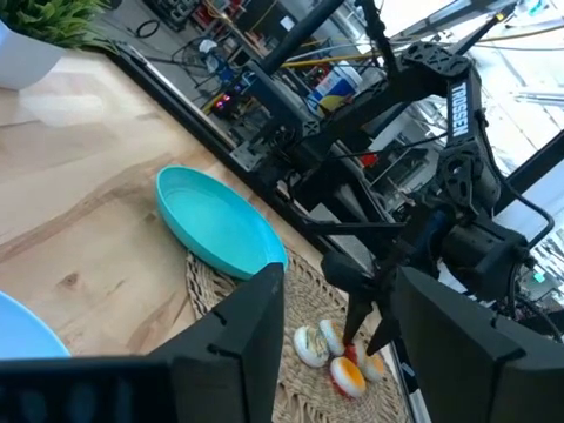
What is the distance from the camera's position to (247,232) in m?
0.479

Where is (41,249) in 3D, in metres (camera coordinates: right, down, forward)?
(-0.159, 0.025, 0.263)

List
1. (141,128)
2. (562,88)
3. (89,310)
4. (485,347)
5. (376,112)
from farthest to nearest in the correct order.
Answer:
(562,88) > (376,112) > (141,128) > (89,310) > (485,347)

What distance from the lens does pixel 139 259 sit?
320mm

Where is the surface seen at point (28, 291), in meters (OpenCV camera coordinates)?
(-0.151, 0.048, 0.237)

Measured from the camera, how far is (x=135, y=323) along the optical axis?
273mm

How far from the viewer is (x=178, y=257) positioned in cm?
35.4

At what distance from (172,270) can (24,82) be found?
0.762ft

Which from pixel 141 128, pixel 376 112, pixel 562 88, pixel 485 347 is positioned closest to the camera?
pixel 485 347

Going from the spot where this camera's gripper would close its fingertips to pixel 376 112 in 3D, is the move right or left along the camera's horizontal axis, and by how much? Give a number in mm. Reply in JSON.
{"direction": "right", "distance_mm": 143}

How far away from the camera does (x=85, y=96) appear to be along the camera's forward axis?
17.10 inches

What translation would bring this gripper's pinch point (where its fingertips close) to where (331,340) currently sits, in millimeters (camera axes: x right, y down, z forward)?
(38, 125, 318)

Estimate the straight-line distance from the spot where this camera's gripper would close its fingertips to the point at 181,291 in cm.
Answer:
24.5

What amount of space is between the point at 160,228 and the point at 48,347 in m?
0.163

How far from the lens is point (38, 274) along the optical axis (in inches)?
9.81

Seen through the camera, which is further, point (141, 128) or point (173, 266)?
point (141, 128)

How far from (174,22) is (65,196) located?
3646 millimetres

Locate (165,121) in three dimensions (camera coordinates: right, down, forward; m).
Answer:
(-0.159, -0.123, 0.536)

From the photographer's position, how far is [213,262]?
0.381 metres

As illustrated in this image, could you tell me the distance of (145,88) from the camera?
576 mm

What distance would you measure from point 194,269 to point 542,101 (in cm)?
408.8

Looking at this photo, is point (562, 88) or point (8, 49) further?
point (562, 88)

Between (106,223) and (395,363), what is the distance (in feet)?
1.396

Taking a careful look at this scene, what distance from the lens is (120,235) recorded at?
0.323 meters

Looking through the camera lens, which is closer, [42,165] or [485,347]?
[485,347]

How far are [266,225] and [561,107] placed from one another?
392.5cm

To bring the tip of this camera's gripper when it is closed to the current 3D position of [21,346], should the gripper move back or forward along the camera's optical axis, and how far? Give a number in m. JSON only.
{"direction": "forward", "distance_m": 0.102}
